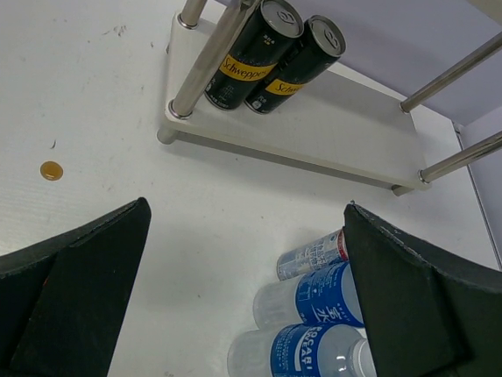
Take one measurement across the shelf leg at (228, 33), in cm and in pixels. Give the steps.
Physical span ~ 2.0 cm
Endpoints: (217, 26), (236, 38)
Span in pixels = sqrt((236 - 217)**2 + (38 - 26)**2) = 22 px
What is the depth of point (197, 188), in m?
0.46
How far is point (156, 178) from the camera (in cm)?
43.6
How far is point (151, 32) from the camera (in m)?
0.53
